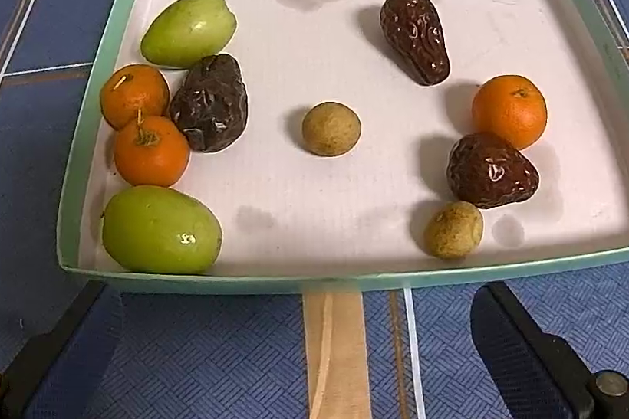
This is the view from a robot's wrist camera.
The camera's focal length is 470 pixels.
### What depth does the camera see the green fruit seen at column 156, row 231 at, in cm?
17.8 cm

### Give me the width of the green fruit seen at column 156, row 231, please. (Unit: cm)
3.5 cm

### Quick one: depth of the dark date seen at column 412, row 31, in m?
0.237 m

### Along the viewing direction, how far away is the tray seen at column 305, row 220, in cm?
21.2 cm

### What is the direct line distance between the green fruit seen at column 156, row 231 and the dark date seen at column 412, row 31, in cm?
16.2 cm

